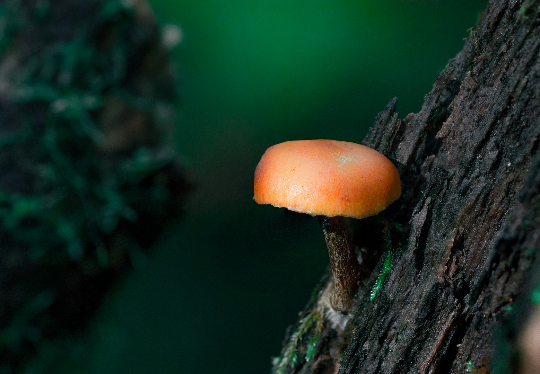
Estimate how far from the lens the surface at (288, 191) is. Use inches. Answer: It's 3in away.
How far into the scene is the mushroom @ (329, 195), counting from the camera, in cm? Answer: I'd say 7cm.
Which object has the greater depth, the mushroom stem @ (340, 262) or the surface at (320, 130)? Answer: The surface at (320, 130).
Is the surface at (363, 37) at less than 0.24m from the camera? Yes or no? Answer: yes
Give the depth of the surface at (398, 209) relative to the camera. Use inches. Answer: Its depth is about 4in.
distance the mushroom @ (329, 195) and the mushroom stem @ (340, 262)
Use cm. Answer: Straight line: 3cm.
